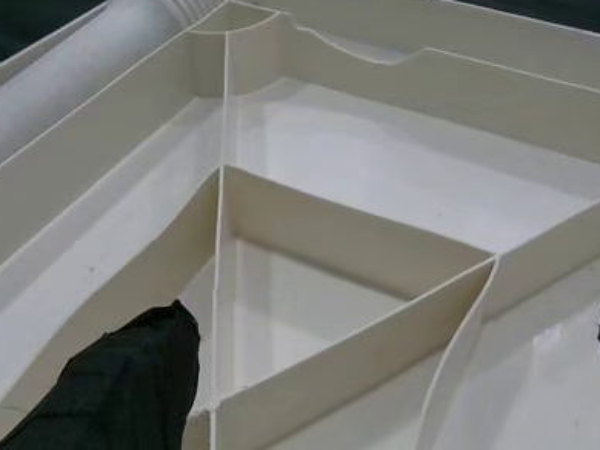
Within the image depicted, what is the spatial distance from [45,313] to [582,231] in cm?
18.4

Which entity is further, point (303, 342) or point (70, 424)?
point (303, 342)

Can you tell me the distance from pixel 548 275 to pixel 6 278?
7.43 inches

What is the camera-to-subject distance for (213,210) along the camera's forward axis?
0.745 feet

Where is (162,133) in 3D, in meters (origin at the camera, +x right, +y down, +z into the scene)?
(-0.060, -0.040, 0.283)

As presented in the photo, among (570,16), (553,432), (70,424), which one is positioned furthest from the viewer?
(570,16)

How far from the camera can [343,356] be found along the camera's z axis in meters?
0.173

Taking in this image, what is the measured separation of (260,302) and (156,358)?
12.5cm

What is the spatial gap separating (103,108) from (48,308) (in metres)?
0.089

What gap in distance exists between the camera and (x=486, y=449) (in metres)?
0.169

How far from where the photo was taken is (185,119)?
0.290 m

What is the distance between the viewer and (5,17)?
0.376m

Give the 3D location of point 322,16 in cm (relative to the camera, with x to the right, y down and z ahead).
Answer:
(1.2, -10.6, 32.3)

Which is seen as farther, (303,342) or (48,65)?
(48,65)

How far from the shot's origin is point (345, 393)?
18.2 centimetres

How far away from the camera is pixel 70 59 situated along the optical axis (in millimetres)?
264

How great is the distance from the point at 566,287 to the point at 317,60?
15.8 centimetres

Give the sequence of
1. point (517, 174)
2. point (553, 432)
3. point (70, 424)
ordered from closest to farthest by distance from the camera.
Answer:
point (70, 424) < point (553, 432) < point (517, 174)

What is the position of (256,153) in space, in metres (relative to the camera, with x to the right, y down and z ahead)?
(-0.018, -0.030, 0.267)

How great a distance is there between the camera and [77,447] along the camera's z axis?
0.213 ft

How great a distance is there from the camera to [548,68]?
10.89 inches

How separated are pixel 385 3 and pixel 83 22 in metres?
0.142

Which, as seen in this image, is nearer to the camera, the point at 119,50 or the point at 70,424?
the point at 70,424
